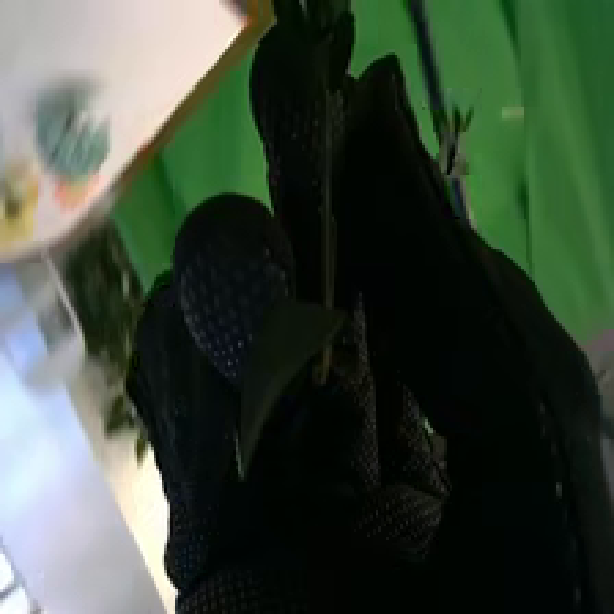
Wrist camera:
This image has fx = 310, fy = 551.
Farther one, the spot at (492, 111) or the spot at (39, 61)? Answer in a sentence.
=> That would be the spot at (492, 111).
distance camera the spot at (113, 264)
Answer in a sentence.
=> Its depth is about 271.6 centimeters.
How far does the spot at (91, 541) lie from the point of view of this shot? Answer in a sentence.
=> I'd estimate 256.9 centimeters.
